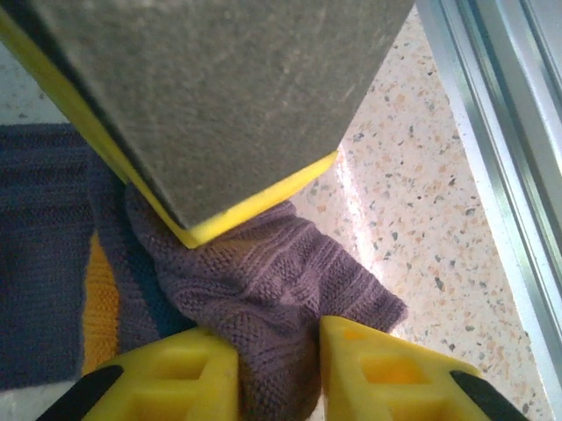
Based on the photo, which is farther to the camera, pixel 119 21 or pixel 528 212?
pixel 528 212

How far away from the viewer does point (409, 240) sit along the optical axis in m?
0.131

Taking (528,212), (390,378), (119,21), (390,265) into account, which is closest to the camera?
(119,21)

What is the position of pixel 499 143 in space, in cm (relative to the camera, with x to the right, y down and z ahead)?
(10.3, -3.2, 16.0)

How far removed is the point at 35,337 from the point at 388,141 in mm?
136

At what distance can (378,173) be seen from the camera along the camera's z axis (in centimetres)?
13.5

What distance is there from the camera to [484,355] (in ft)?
0.413

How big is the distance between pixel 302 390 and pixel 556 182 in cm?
15.5

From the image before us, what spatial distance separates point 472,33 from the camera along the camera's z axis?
16.9cm

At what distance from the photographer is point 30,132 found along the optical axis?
0.340 ft

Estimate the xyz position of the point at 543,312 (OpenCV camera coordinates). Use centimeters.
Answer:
(11.6, 4.5, 14.9)

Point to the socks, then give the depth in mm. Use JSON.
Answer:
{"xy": [272, 281], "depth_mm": 75}

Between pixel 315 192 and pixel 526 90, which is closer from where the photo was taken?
pixel 315 192

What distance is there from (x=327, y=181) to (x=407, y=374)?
3.02 inches

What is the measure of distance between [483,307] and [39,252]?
6.00 inches

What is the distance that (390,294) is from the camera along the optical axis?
9.3 centimetres

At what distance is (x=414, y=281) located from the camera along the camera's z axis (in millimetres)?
127

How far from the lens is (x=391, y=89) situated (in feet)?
0.474
